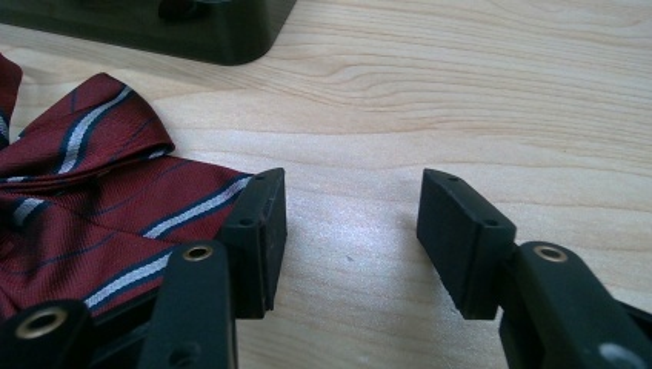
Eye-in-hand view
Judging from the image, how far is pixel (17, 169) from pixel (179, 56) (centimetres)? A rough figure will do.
8 centimeters
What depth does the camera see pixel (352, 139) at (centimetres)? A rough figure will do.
13 centimeters
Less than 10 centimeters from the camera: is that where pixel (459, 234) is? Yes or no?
yes
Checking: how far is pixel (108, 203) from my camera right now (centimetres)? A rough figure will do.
11 centimeters
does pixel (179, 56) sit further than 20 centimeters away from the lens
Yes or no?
no
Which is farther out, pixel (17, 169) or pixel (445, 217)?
pixel (17, 169)
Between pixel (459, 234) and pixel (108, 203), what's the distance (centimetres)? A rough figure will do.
11 centimeters
